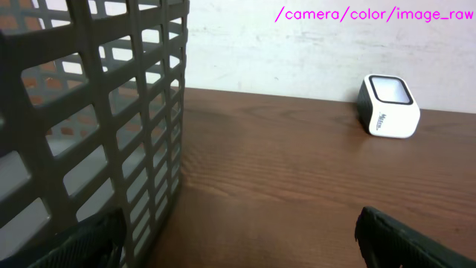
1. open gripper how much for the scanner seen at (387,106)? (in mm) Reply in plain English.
I'd put it at 117 mm.
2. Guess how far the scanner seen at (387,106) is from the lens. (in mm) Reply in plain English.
438 mm.
